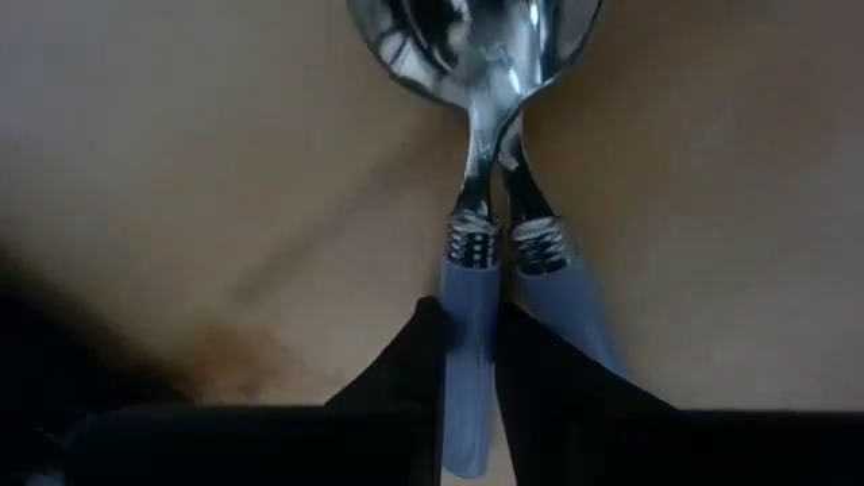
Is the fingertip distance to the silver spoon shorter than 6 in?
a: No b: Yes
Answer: b
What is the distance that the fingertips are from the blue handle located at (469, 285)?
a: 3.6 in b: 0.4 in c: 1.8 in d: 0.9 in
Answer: d
